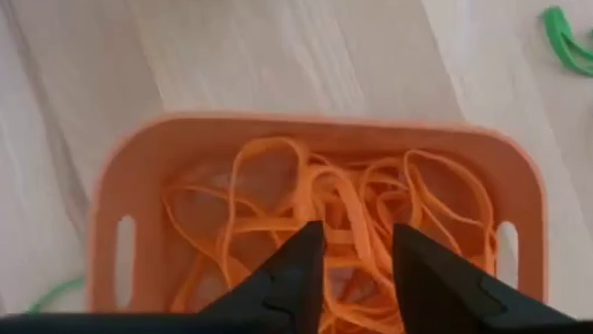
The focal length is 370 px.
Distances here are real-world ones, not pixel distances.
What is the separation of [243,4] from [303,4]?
0.097ft

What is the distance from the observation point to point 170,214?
17.0cm

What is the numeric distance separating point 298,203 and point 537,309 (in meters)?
0.101

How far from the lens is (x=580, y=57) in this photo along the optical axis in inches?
7.65

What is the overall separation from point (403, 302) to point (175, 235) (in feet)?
0.371

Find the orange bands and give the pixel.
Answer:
(336, 222)

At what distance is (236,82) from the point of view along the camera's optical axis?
7.23 inches

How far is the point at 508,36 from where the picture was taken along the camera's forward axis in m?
0.193

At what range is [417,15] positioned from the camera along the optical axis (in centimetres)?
19.1

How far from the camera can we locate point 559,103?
193 mm

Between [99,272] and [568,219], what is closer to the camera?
[99,272]

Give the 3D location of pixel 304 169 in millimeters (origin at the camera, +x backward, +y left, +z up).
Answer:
(-153, -4, -1)

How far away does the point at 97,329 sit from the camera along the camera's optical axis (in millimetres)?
36

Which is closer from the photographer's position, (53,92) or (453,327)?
(453,327)

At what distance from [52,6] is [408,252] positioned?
19.2cm

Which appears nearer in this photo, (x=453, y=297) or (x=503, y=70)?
(x=453, y=297)

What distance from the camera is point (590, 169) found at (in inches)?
7.55

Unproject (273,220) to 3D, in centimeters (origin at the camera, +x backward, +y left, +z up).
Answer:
(-15.4, 0.9, -2.2)
